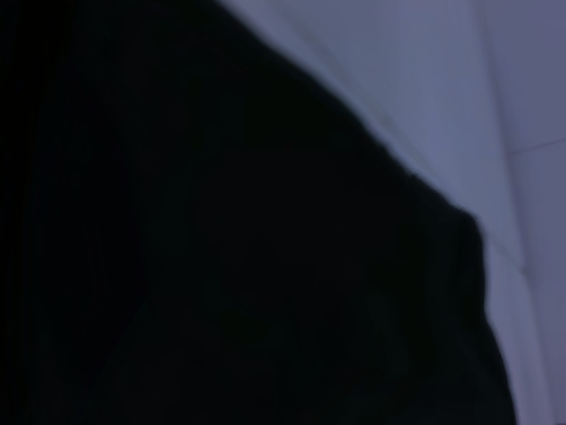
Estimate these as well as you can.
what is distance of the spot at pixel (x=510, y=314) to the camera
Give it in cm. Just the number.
75.4
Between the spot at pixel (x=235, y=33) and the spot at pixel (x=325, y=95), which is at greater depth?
spot at pixel (x=325, y=95)
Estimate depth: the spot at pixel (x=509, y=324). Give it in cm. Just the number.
73.8
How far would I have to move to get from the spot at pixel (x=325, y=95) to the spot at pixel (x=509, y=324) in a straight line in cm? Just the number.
42.8
